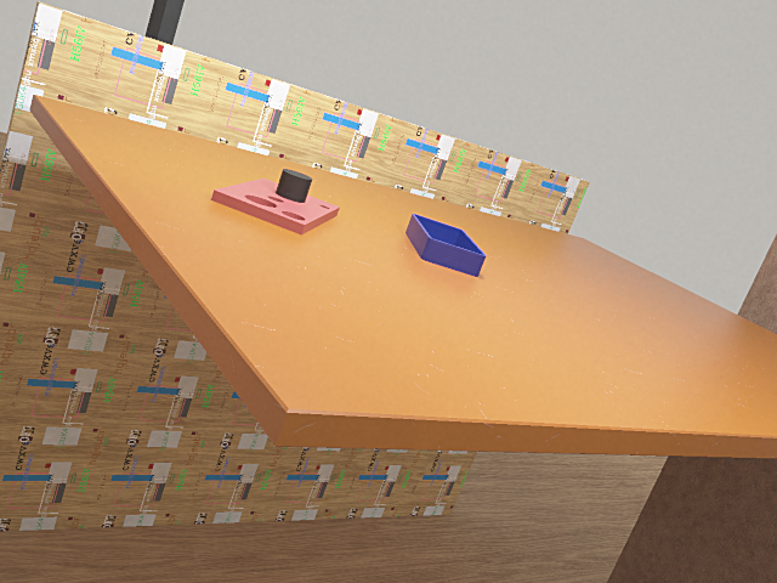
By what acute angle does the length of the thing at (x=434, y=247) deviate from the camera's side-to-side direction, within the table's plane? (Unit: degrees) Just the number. 83
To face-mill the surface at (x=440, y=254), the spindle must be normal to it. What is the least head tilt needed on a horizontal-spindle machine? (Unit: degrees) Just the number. 0
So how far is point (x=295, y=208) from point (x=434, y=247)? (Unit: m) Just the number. 0.205
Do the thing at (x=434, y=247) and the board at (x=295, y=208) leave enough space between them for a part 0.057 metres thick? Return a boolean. True
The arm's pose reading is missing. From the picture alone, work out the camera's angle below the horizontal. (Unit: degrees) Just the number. 14
